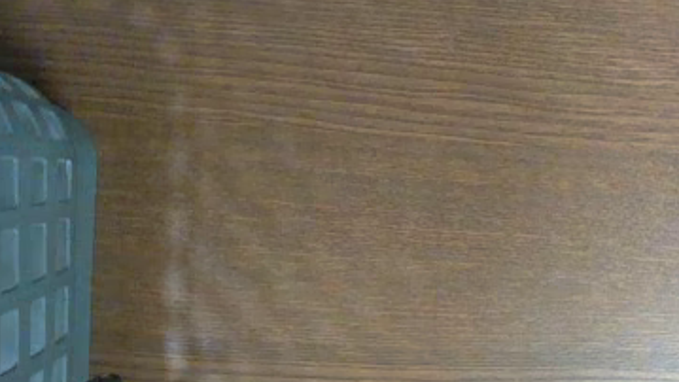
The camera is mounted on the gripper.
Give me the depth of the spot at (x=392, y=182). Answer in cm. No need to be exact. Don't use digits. thirty-seven centimetres
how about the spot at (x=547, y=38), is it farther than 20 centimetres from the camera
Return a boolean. true
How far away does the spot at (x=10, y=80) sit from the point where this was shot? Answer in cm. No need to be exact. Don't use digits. thirty-five centimetres
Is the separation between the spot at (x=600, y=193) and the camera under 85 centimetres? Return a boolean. true
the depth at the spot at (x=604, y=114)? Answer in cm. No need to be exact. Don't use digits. thirty-four centimetres
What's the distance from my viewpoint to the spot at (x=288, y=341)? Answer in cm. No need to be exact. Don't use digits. thirty-eight centimetres
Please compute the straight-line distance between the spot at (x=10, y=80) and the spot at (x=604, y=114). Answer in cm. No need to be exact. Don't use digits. thirty-two centimetres
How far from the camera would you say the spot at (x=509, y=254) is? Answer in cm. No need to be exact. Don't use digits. thirty-five centimetres
